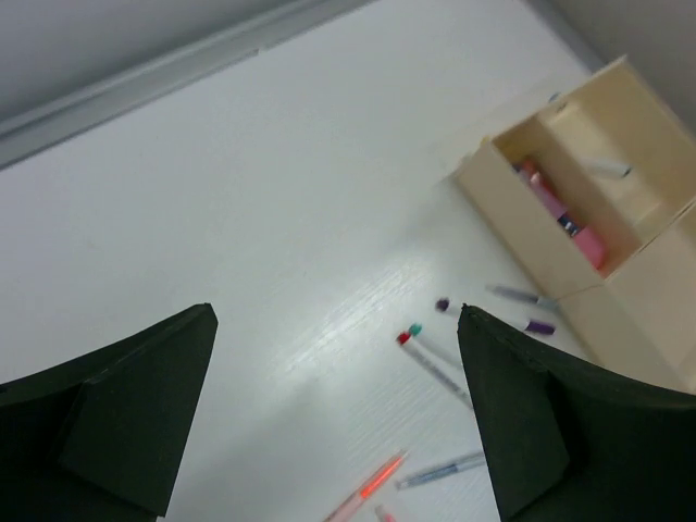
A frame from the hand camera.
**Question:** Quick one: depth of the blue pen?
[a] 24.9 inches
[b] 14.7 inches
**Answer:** b

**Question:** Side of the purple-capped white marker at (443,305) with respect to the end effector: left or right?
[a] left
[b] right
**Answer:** b

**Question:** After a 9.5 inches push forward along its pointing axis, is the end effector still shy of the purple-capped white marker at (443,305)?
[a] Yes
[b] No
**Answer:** b

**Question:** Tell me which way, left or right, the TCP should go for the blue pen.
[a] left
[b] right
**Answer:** b

